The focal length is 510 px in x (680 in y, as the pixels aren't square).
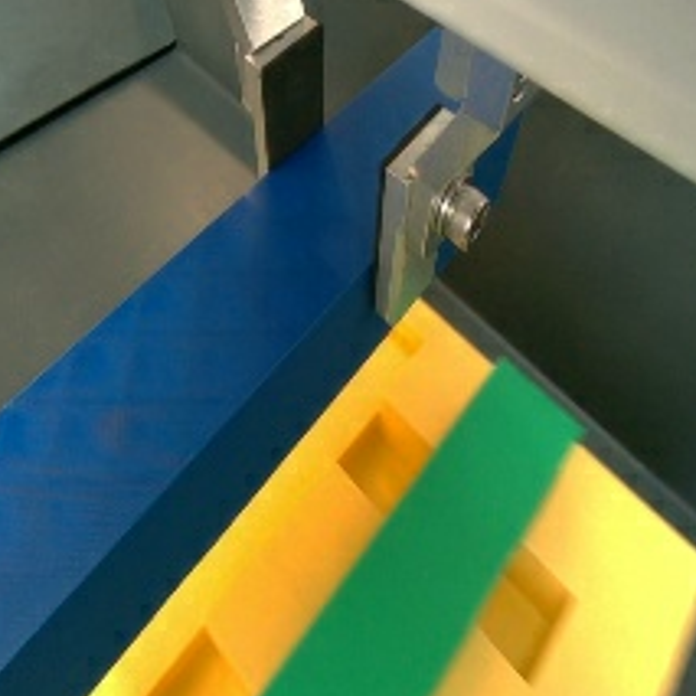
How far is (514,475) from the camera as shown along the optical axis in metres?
0.187

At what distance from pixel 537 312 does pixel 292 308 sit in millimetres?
208

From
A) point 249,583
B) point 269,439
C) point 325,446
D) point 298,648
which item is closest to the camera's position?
point 269,439

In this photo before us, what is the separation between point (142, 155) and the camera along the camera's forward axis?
0.374 metres

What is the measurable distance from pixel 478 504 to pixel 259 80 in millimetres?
126

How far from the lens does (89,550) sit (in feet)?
0.319

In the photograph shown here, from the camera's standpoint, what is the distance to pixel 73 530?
0.324 ft

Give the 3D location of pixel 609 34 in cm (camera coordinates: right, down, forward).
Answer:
(3.1, -2.8, 6.1)

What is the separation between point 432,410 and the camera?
0.757 ft

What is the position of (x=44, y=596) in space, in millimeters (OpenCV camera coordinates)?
(-58, 35, 93)

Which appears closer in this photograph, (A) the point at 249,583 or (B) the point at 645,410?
(A) the point at 249,583

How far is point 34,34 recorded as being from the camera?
0.375 metres

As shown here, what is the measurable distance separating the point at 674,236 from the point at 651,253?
0.44 inches

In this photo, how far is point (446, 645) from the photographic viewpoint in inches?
6.25

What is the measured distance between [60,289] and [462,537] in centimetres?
27.0

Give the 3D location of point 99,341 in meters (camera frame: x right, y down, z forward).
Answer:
(-0.060, -0.001, 0.120)

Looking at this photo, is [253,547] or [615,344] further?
[615,344]

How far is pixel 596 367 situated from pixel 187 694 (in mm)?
236

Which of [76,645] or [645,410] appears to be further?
[645,410]

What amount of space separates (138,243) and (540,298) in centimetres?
25.3

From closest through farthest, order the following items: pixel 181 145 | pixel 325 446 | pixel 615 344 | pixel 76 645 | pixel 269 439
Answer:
pixel 76 645 < pixel 269 439 < pixel 325 446 < pixel 615 344 < pixel 181 145

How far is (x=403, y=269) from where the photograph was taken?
5.19 inches

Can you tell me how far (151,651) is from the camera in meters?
0.180
